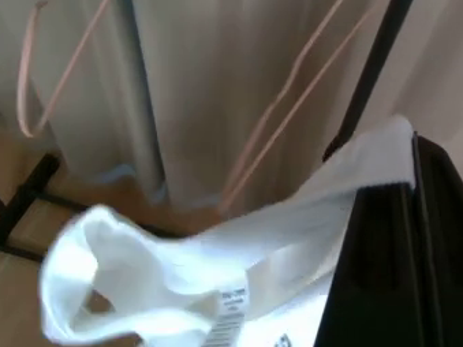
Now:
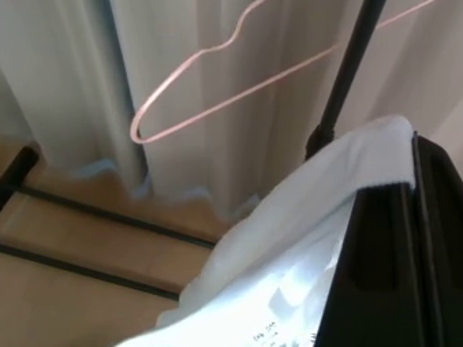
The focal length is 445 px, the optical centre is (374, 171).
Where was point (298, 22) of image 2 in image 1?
[317, 34]
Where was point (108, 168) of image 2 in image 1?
[127, 174]
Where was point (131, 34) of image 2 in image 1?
[156, 44]
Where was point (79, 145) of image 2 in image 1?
[100, 151]
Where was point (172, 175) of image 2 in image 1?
[189, 182]
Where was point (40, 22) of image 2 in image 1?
[68, 32]
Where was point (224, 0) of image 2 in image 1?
[247, 13]
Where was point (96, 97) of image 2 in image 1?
[118, 105]
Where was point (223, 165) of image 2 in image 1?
[239, 173]
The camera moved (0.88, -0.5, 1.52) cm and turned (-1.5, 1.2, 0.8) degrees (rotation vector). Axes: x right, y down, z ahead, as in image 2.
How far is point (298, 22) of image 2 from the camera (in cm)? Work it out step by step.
In image 1: (317, 34)
Lens distortion: small
With the camera's turn undone = (317, 34) rotated by (1.5, -1.2, -0.8) degrees = (305, 22)
Shift in x = 305 - 298 = 7 px, too small to triangulate
Depth by eye: about 73.5 cm
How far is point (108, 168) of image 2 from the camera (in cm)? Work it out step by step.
In image 1: (127, 174)
Lens distortion: small
With the camera's turn undone = (127, 174) rotated by (1.5, -1.2, -0.8) degrees = (115, 166)
Shift in x = 115 - 108 = 7 px, too small to triangulate
Depth by eye: about 131.3 cm
